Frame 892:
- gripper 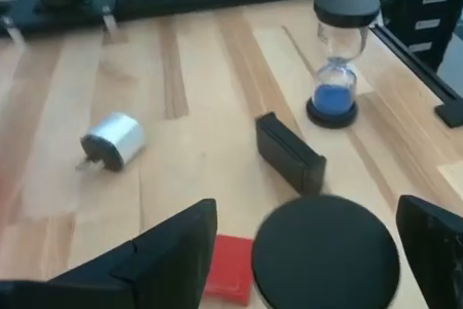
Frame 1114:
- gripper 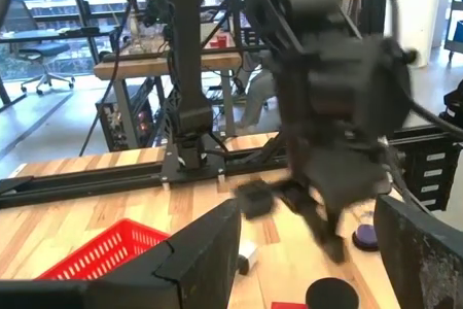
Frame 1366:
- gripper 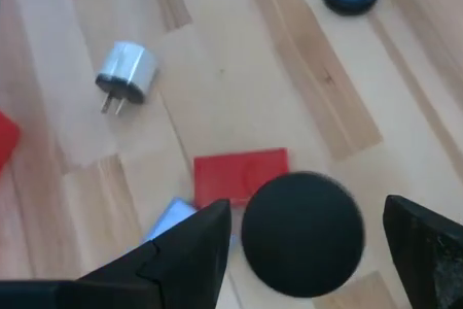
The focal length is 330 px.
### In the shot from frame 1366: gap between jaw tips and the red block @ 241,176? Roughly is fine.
My estimate: 4 inches.

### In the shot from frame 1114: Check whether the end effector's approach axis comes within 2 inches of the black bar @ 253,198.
no

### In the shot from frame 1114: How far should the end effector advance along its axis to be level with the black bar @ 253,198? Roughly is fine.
Approx. 8 inches.

